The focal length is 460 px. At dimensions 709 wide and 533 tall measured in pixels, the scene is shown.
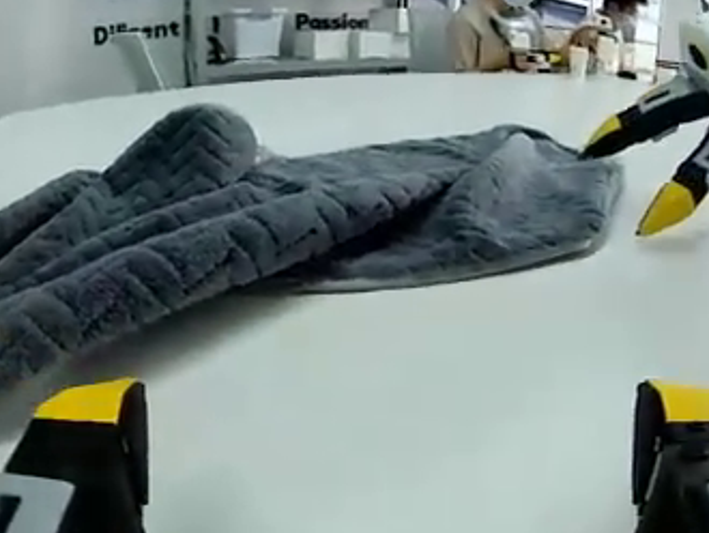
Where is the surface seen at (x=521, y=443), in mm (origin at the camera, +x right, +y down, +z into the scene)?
(59, 69, 154)

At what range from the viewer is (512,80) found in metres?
1.229

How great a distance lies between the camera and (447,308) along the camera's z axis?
234 mm

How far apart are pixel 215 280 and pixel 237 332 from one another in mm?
29

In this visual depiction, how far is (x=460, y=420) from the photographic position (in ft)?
0.548

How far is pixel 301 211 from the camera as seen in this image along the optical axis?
0.777 ft

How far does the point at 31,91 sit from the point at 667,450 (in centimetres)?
307.2

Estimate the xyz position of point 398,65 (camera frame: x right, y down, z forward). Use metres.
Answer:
(0.249, -1.197, 2.522)

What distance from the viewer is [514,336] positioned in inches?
8.30

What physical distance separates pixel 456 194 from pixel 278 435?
0.207 meters

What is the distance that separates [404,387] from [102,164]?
17.12 inches

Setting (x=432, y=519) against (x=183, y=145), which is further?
(x=183, y=145)

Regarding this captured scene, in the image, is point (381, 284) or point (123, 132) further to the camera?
point (123, 132)

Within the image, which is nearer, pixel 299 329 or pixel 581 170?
pixel 299 329

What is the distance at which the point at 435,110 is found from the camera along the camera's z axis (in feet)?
2.339

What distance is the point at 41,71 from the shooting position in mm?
2115

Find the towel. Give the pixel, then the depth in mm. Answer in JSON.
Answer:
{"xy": [194, 233], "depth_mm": 202}

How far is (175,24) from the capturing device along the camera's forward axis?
8.113ft
